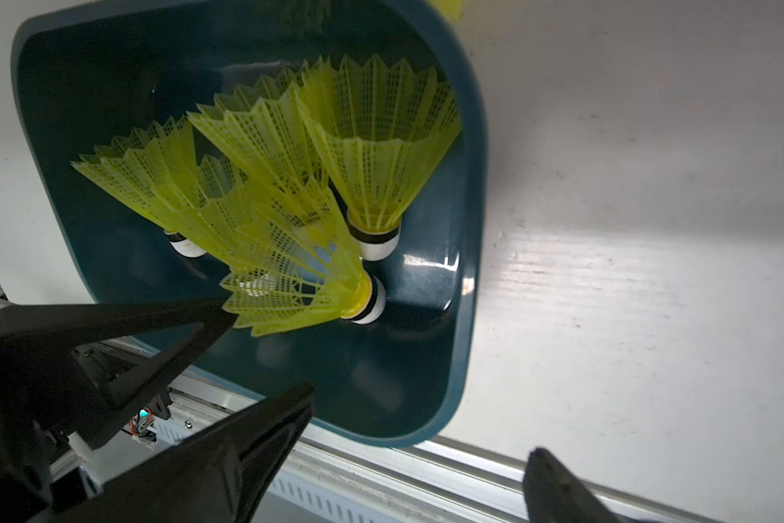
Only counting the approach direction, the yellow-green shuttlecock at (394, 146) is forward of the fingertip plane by 5cm.
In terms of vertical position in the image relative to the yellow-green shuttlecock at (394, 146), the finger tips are further down.
